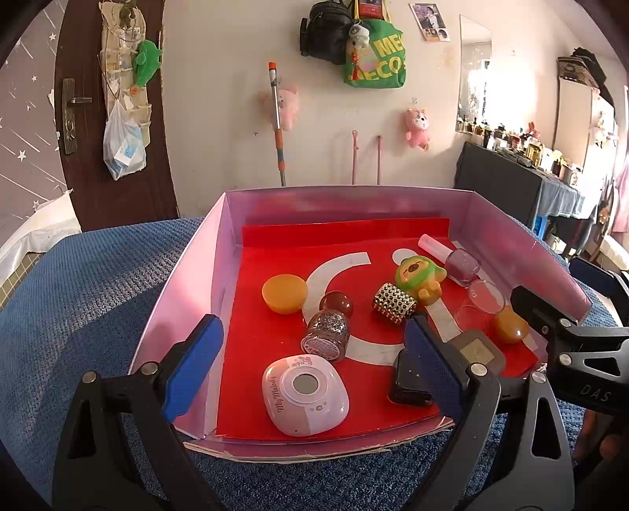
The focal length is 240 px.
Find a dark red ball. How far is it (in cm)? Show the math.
Pixel: (336, 305)
Edges: (322, 298), (353, 308)
Apparent size = sqrt((353 - 322)^2 + (308 - 298)^2) = 33 px
Actual size: about 2.5 cm
Distance = focal length * actual size / apparent size = 240 * 2.5 / 33 = 18.2 cm
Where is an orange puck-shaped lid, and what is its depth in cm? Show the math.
Pixel: (284, 293)
Edges: (262, 294), (307, 294)
Apparent size = 307 - 262 = 45 px
Actual size: about 3.7 cm
Distance = focal length * actual size / apparent size = 240 * 3.7 / 45 = 19.7 cm
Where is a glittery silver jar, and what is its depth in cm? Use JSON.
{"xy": [325, 334], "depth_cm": 15.0}
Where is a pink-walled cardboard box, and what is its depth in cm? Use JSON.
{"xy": [185, 283], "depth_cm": 14.5}
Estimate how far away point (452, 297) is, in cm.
20.6
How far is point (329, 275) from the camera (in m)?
0.236
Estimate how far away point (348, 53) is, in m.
0.842
